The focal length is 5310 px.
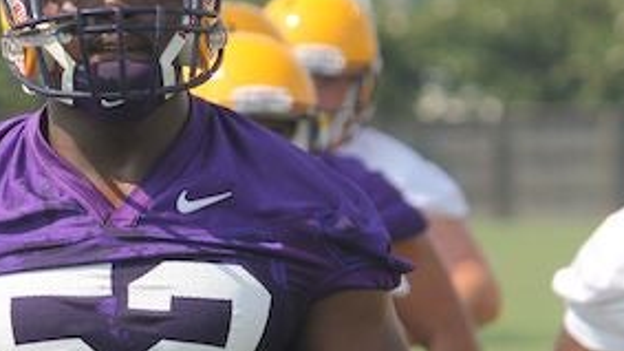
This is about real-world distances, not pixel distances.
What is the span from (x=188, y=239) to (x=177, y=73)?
9.3 inches

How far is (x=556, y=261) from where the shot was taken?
6754 cm

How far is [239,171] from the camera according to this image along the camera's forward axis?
24.6ft

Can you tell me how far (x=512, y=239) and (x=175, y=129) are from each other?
72.3 m

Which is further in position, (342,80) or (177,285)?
(342,80)

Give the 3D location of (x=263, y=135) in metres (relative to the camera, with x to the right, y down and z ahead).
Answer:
(-0.07, -0.06, 7.71)

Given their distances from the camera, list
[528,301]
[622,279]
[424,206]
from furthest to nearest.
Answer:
[528,301]
[424,206]
[622,279]

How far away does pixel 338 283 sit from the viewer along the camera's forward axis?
7.35 metres

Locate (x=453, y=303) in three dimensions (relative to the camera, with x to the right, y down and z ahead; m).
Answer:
(0.37, 0.33, 13.82)

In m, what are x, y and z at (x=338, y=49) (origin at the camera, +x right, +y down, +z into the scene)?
(0.08, -0.39, 16.48)

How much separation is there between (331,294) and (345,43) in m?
9.25

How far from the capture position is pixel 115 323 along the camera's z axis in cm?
722

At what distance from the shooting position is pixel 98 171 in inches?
295

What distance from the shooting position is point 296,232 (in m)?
7.35

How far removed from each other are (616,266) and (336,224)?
4293 mm

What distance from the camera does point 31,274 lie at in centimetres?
727

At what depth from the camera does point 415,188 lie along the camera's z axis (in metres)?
16.8

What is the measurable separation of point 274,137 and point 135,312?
2.00 feet

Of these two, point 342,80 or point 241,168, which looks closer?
point 241,168

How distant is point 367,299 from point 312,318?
8 centimetres

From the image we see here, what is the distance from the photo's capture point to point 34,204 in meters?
7.37

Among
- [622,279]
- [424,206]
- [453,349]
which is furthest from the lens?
[424,206]

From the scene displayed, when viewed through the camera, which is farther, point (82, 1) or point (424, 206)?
point (424, 206)
